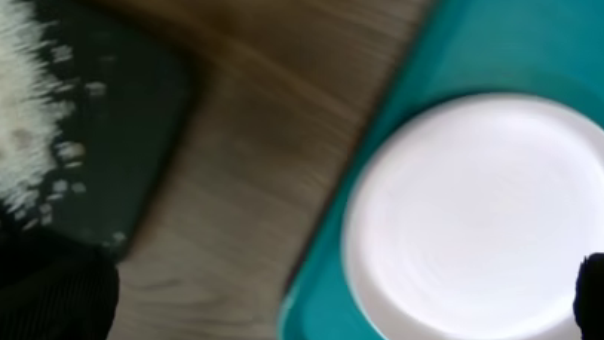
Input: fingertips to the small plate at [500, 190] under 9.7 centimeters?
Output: no
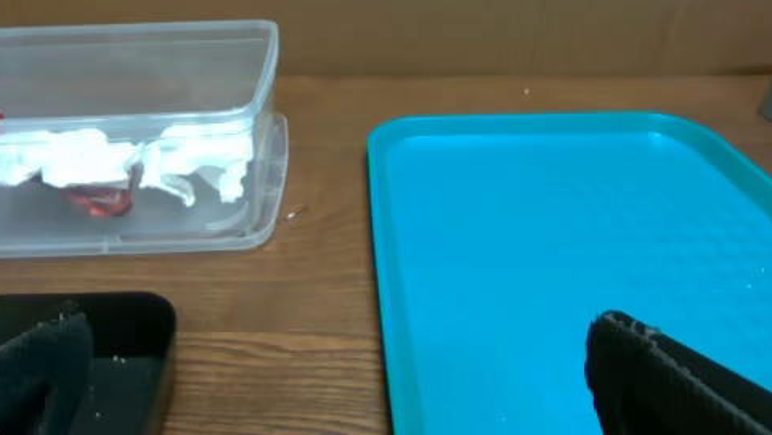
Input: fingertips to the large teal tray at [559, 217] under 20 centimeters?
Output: no
